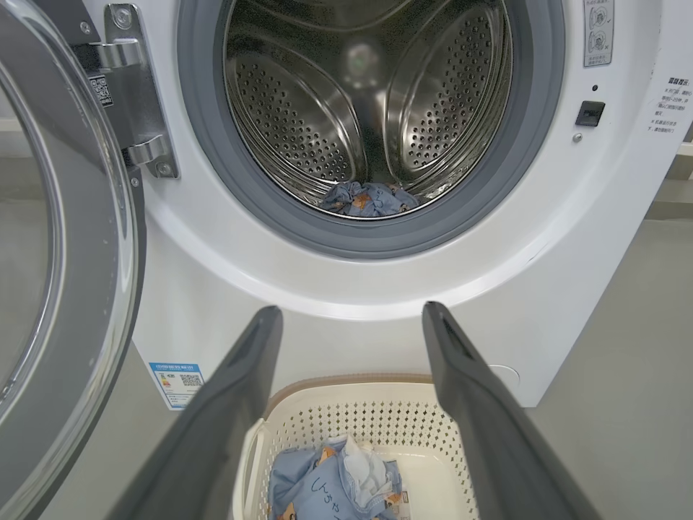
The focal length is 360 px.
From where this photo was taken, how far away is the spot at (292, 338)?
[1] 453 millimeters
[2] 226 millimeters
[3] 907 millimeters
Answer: [1] 453 millimeters
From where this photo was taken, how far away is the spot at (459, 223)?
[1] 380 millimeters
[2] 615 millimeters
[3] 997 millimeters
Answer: [1] 380 millimeters
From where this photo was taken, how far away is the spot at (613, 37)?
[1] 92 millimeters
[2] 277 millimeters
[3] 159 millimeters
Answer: [2] 277 millimeters
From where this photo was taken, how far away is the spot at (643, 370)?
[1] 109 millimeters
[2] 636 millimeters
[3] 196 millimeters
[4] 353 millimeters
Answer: [2] 636 millimeters
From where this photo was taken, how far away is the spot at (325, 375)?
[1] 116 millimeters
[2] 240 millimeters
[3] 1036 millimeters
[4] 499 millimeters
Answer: [4] 499 millimeters
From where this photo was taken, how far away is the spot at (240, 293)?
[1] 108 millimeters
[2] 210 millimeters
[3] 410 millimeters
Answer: [3] 410 millimeters
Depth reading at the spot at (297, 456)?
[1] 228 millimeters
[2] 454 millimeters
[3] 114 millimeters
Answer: [2] 454 millimeters
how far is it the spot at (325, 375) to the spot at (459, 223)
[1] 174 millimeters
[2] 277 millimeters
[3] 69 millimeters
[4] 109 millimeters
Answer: [2] 277 millimeters
